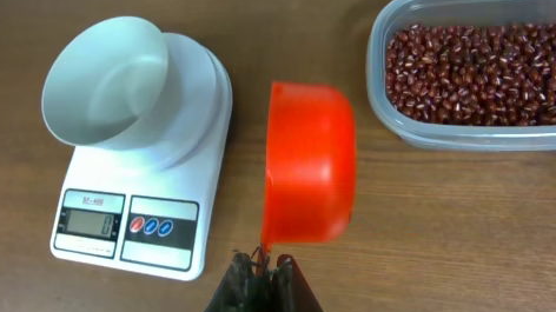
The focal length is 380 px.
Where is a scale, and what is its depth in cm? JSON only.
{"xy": [140, 180], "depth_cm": 33.8}
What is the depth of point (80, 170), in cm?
36.1
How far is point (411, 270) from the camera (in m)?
0.28
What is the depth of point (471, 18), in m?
0.28
